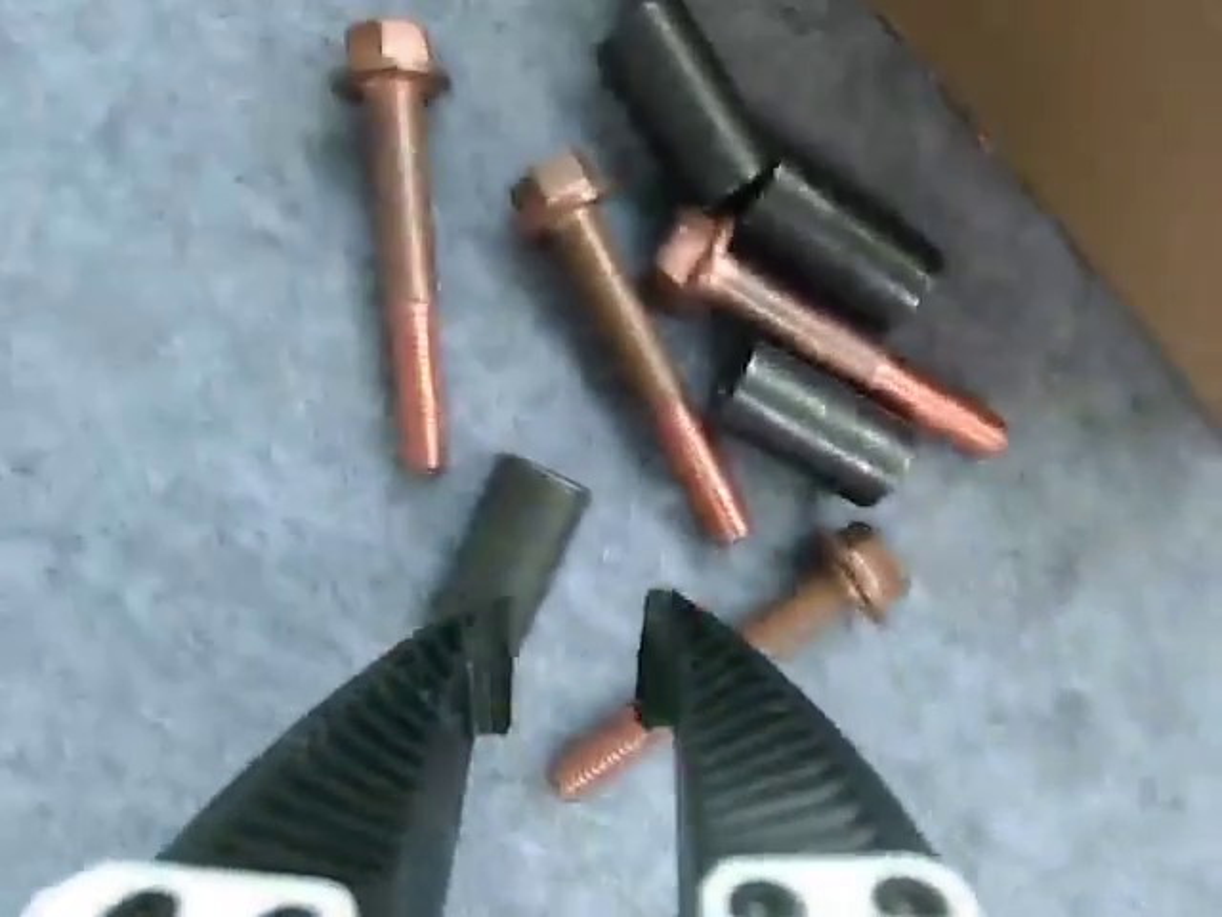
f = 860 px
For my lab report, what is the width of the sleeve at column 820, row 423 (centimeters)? 1.6
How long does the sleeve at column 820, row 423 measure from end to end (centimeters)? 3.8
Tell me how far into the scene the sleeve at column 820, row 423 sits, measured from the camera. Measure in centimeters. 15.1
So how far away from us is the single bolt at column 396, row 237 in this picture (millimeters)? 149
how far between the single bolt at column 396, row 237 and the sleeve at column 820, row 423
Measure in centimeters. 8.0
